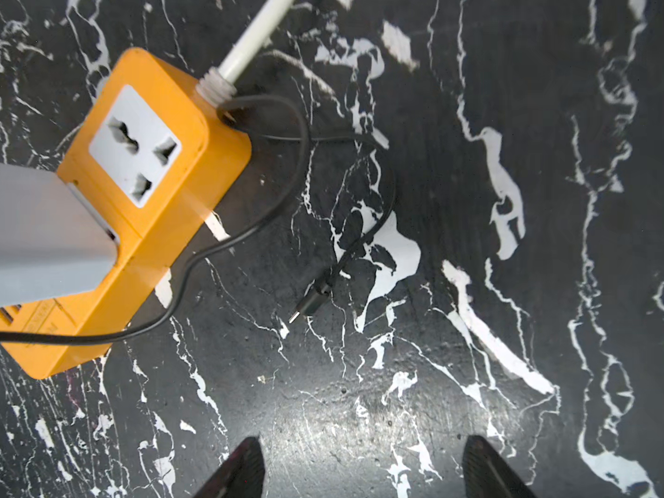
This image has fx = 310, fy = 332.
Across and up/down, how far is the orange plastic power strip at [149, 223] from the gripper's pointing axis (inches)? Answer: 3.8 in left, then 1.8 in up
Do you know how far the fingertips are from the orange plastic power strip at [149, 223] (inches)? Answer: 5.0 in
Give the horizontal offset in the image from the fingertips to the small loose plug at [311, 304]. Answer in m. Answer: 0.028 m left
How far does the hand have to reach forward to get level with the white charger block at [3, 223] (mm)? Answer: 39 mm
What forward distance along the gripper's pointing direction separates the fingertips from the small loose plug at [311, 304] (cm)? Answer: 7.2 cm
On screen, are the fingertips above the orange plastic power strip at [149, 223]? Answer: no
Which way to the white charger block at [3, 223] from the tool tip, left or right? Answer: left
